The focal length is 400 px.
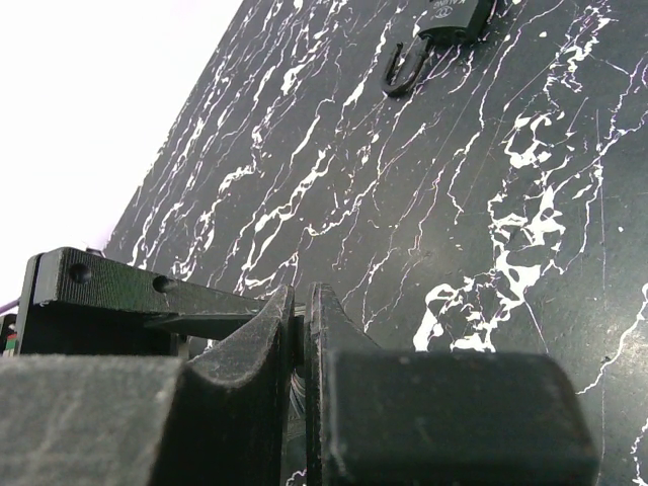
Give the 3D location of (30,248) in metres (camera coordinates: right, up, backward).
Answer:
(-0.468, -0.003, -0.628)

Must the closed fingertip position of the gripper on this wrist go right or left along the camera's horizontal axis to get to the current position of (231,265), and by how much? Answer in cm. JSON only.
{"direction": "left", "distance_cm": 9.2}

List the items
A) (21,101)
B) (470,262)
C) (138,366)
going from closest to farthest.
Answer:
(138,366) < (470,262) < (21,101)

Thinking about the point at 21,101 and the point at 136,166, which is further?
the point at 136,166

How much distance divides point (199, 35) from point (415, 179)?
0.539 metres

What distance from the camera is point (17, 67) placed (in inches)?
21.24

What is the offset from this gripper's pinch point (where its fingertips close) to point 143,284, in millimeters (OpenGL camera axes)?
(-68, 1, -17)

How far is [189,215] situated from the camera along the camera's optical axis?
0.523m

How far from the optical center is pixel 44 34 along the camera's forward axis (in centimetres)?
54.3

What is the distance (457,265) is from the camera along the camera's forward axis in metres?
0.270

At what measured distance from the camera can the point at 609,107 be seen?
9.61 inches

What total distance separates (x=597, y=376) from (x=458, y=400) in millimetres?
220

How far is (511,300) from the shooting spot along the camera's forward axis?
24.1 cm

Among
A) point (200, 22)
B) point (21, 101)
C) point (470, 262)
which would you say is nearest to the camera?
point (470, 262)

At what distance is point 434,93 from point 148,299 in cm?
28.2

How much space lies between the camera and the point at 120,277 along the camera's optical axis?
0.161 m

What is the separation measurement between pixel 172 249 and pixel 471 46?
1.347 feet

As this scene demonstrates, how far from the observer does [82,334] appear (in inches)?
6.14

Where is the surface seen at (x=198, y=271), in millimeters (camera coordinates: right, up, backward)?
(-146, -29, -462)

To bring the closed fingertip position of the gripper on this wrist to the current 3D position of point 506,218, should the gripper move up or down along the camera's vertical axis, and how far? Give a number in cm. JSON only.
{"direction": "up", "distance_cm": 3.5}

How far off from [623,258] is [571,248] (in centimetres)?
2.5

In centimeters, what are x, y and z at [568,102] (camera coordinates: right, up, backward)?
(16.2, 9.5, -26.1)

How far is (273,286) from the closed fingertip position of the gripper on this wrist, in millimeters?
230

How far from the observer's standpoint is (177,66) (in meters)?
0.660

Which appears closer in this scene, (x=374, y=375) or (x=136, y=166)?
(x=374, y=375)

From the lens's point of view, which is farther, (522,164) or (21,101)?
(21,101)

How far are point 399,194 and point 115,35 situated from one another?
21.22 inches
